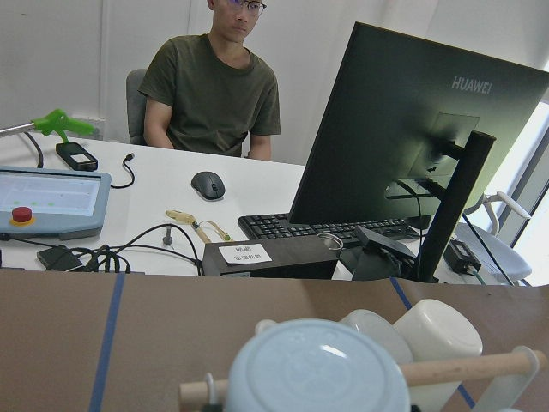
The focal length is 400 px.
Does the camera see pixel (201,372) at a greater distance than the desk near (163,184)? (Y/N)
N.
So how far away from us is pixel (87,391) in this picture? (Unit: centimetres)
36.2
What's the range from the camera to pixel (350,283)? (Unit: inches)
23.4
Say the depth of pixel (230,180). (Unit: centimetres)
105.6
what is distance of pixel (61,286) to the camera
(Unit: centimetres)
46.7
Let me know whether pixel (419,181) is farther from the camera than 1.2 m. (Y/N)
N.
